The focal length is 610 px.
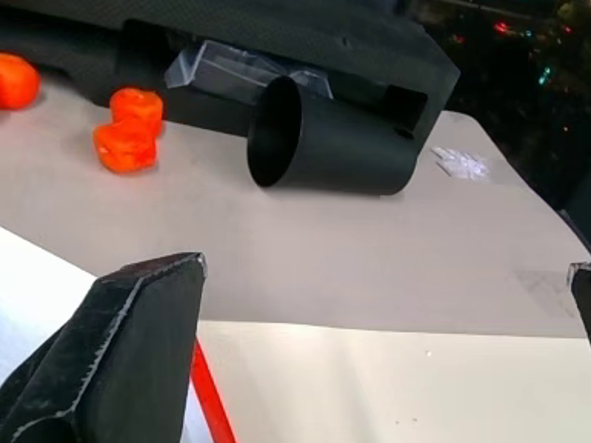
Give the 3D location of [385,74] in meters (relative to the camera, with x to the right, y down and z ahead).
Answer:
(0.072, -0.117, 0.485)

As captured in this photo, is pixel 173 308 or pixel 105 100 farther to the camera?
pixel 105 100

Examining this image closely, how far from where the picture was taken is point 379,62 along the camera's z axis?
48.0cm

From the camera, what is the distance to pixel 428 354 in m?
0.345

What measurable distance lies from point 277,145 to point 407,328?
0.560ft

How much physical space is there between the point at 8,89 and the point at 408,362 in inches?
11.62

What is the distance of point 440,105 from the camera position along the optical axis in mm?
522

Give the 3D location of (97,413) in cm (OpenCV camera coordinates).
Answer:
(-2.0, 1.9, 6.2)

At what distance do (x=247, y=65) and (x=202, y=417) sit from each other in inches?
11.05

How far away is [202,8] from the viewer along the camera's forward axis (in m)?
0.431

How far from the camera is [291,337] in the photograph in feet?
1.036

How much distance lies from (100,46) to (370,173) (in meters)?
0.205

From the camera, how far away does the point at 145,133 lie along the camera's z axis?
16.00 inches

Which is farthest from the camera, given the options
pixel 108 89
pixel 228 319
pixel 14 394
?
pixel 108 89

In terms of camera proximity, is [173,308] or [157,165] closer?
[173,308]

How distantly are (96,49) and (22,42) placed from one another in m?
0.044

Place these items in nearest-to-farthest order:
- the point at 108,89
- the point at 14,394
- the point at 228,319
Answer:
the point at 14,394
the point at 228,319
the point at 108,89

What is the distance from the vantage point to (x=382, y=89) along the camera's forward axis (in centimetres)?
50.9

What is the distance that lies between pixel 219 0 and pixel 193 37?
0.033m

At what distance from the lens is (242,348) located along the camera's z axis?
29.7cm

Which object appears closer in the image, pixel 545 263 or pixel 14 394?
pixel 14 394

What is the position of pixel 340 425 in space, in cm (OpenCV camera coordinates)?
(2.1, 9.5, 27.9)

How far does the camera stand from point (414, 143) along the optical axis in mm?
498
